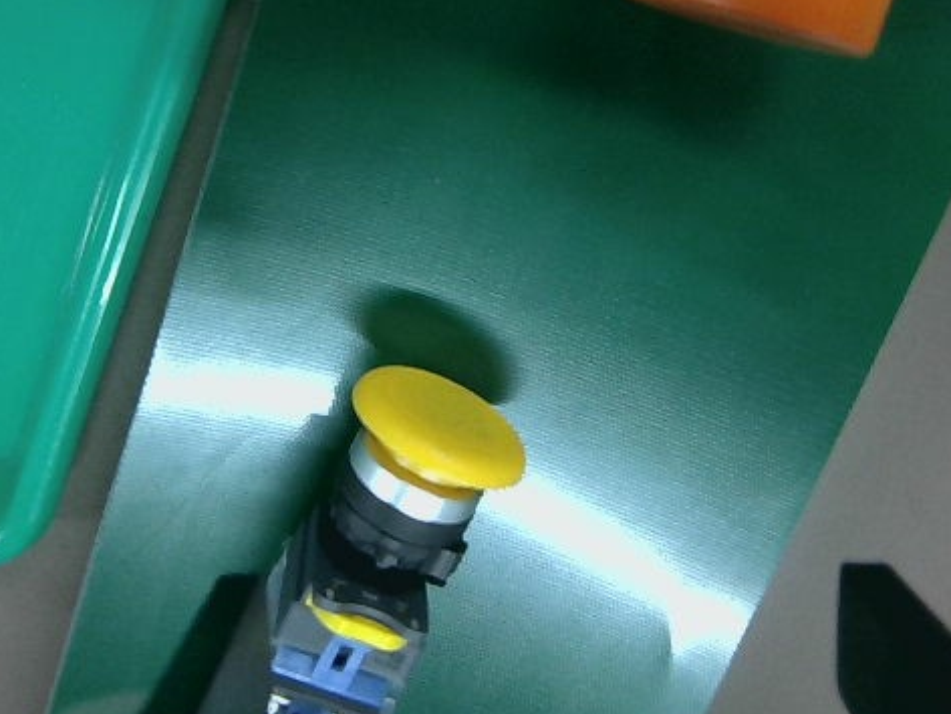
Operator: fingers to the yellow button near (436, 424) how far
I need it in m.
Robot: 0.041 meters from the fingertips.
